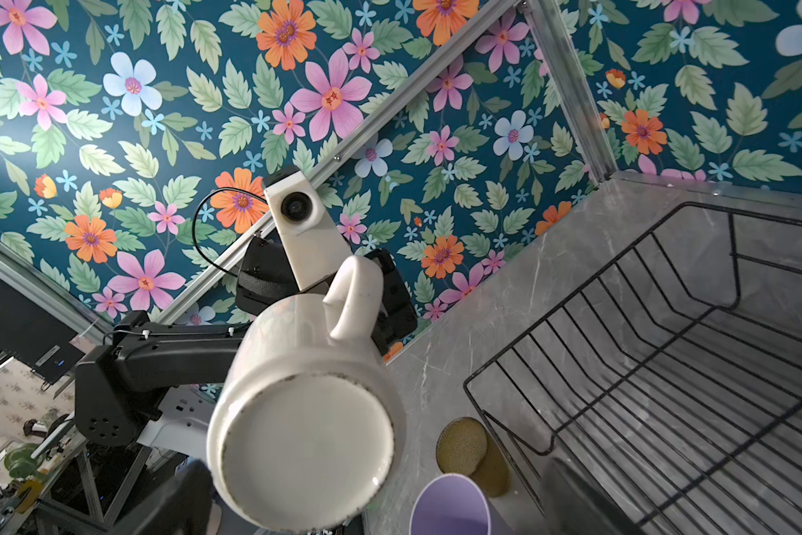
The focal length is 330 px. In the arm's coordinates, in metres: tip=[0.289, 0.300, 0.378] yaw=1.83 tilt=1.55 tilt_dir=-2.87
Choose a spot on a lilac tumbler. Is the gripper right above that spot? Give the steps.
Lilac tumbler: pixel (455, 533)
Spot straight below the gripper: below the image
Gap right in the image ≈ -0.096 m
Gap up in the image ≈ 0.140 m
Image right, in the arm's axes = (cos(yaw), sin(yaw)) = (cos(1.83), sin(1.83)) = (-0.256, 0.967)
Image up, in the arm's axes = (-sin(yaw), cos(yaw)) = (-0.967, -0.256)
Move = gap right · image right + gap up · image up = -0.096 · (-0.256, 0.967) + 0.140 · (-0.967, -0.256) = (-0.111, -0.129) m
New position = tip + move = (0.289, 0.300) + (-0.111, -0.129) = (0.178, 0.171) m
Distance to move = √((-0.111)² + (-0.129)²) = 0.170 m
Lined up (within 0.02 m)? 0.170 ≥ 0.02, so no
